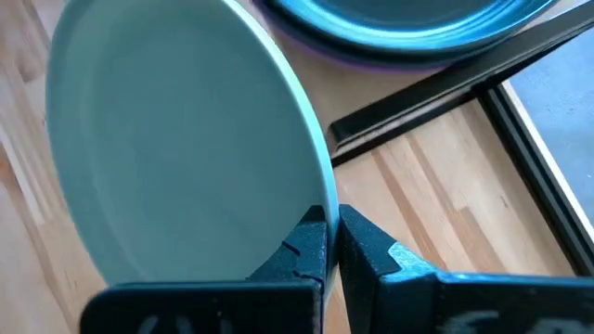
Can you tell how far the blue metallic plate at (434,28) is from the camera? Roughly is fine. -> I'd estimate 15 cm.
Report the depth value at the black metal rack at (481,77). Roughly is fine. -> Roughly 16 cm.
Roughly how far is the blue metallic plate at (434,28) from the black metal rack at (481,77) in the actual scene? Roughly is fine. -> Close to 4 cm.
